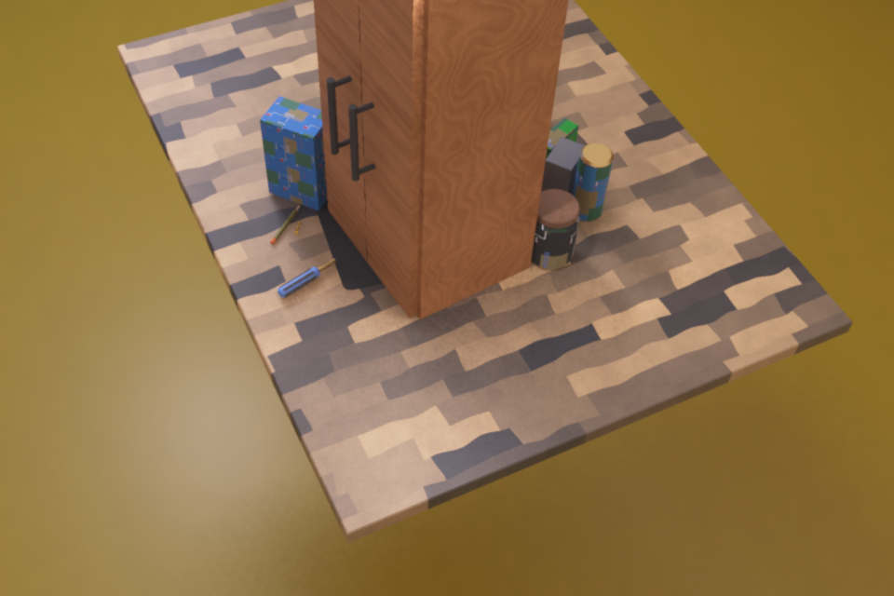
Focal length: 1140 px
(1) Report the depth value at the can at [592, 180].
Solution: roughly 5.9 feet
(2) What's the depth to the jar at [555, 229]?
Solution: roughly 5.7 feet
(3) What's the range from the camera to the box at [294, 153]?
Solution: roughly 5.8 feet
